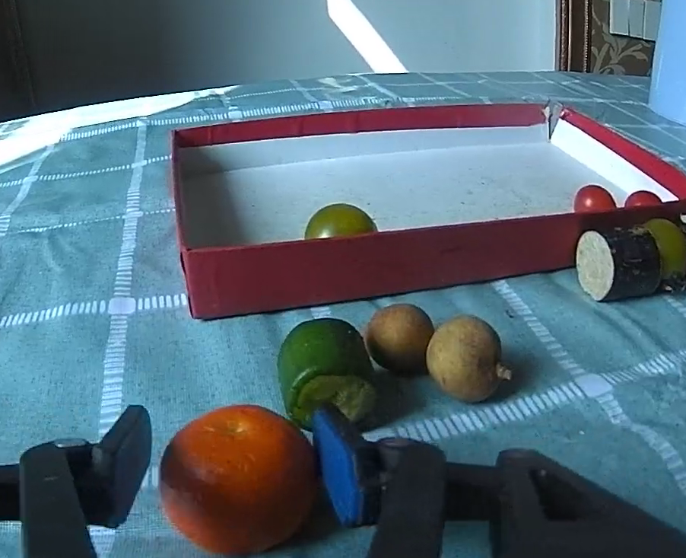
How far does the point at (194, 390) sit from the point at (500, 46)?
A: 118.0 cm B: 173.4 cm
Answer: A
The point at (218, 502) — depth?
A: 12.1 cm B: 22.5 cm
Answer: A
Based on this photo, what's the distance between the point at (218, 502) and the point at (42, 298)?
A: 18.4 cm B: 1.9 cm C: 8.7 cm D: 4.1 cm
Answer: A
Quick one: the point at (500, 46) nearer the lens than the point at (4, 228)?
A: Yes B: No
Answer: B
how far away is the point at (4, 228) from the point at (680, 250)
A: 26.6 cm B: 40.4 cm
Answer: B
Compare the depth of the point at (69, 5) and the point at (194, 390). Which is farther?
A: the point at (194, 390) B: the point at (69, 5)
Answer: B
